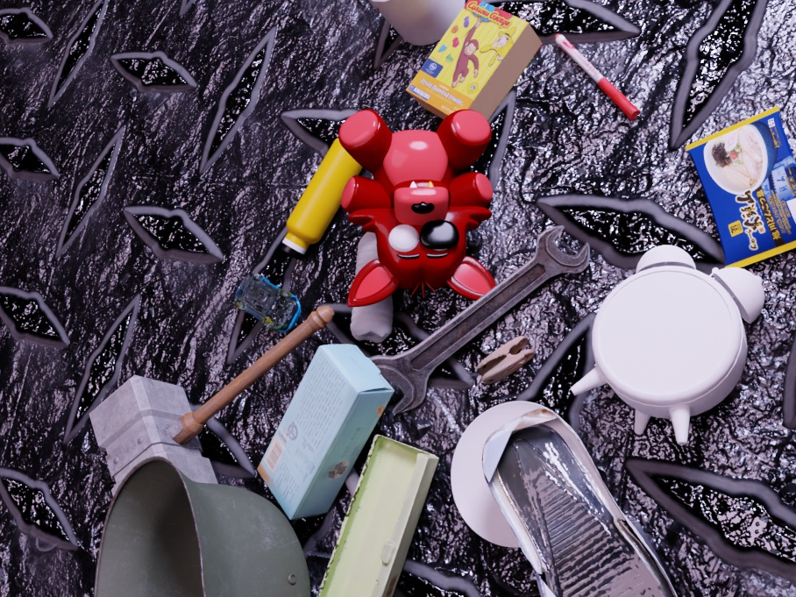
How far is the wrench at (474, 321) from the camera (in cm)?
80.3
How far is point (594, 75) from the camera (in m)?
0.826
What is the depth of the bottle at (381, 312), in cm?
87.0
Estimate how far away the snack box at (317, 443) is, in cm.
81.3
